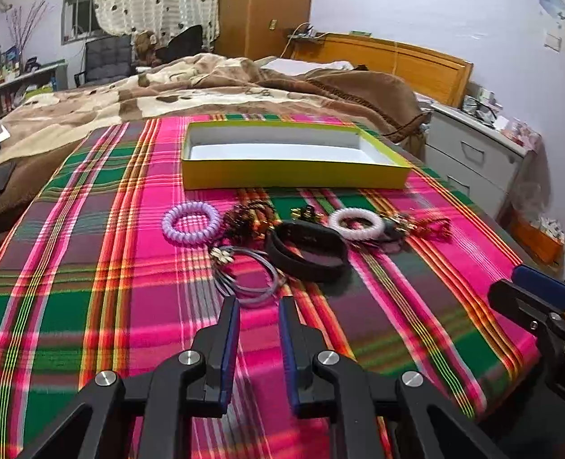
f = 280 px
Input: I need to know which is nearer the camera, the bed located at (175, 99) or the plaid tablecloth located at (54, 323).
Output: The plaid tablecloth.
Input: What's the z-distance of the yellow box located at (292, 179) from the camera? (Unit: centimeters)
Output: ~29.8 cm.
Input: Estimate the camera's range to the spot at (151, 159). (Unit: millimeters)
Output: ~329 mm.
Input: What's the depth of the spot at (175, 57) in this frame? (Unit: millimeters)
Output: ~1956 mm.
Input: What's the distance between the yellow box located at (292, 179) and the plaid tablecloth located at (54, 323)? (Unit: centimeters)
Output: ~26.1 cm.
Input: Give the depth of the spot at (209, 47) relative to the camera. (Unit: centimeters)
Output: ~222.0 cm.
